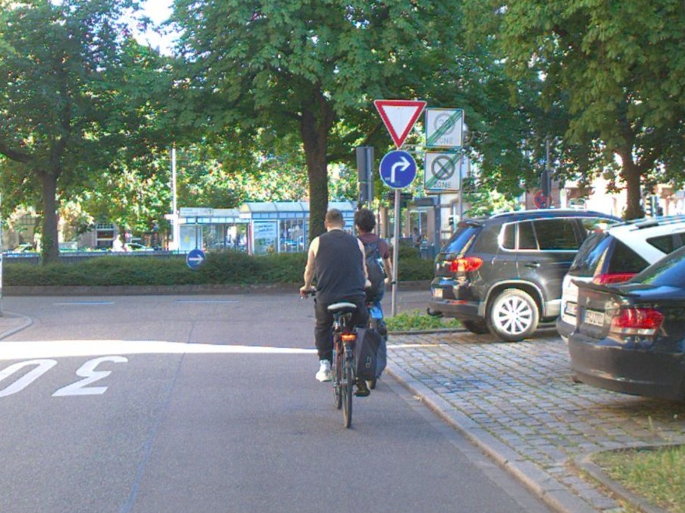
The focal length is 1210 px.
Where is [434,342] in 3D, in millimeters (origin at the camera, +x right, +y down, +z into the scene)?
(1234, 1114, 16557)

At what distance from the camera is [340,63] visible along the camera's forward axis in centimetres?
3283

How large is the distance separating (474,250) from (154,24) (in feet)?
84.2

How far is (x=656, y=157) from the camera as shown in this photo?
44.3m

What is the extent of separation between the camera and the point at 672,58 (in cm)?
2762

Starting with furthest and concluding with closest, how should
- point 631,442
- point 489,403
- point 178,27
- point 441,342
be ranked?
point 178,27, point 441,342, point 489,403, point 631,442

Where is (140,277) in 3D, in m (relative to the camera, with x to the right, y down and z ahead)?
(-6.03, 0.60, 35.88)

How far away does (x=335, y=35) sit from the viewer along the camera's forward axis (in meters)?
33.2

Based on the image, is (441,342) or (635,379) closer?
(635,379)

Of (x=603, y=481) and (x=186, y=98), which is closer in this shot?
(x=603, y=481)

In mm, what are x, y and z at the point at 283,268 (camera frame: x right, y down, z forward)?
(-1779, 351, 36402)

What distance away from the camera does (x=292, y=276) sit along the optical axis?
35.7 m

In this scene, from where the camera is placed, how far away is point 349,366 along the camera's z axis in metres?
10.1

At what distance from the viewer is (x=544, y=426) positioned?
31.5 ft

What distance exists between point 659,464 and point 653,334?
212 cm

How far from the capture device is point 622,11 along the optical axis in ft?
98.3

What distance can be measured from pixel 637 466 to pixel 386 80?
98.9 feet

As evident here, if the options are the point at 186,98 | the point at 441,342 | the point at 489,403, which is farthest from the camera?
the point at 186,98

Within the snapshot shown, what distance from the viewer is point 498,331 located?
16332 mm

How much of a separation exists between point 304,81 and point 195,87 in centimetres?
339

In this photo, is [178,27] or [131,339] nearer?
[131,339]

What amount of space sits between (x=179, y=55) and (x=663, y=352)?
94.6 feet

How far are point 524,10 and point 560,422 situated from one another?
19.5 metres
